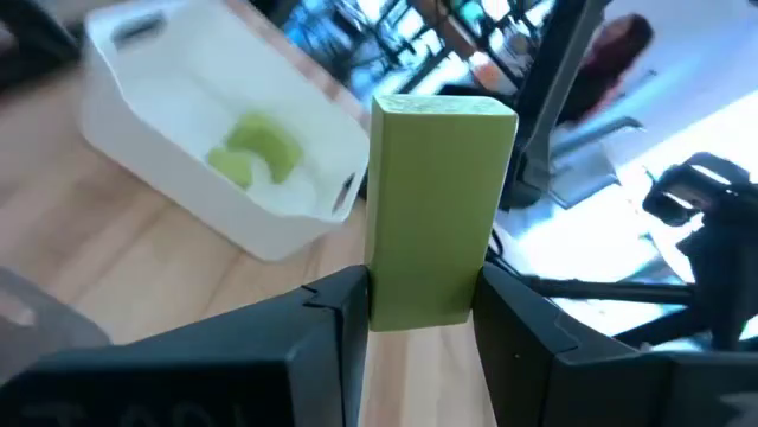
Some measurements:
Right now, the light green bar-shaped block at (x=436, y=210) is 2.9 centimeters from the gripper tips.
